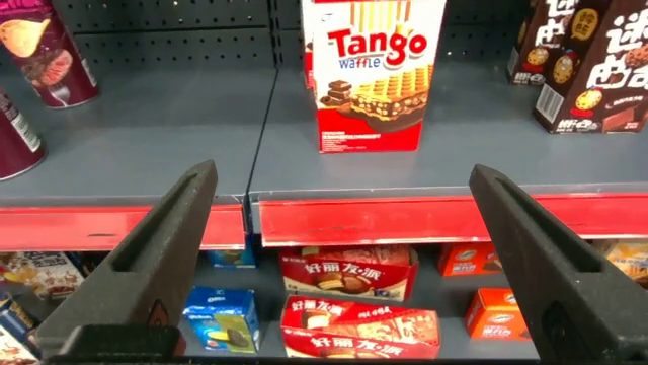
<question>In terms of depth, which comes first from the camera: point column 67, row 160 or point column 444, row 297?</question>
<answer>point column 67, row 160</answer>
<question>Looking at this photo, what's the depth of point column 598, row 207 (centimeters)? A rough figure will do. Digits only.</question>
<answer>27</answer>
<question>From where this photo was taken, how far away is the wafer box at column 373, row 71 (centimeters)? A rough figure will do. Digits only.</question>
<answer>28</answer>
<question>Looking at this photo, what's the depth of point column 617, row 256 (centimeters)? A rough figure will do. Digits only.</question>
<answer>58</answer>
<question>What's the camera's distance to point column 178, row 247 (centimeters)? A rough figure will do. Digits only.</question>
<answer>9</answer>
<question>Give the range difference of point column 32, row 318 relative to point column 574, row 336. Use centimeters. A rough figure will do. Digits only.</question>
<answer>49</answer>
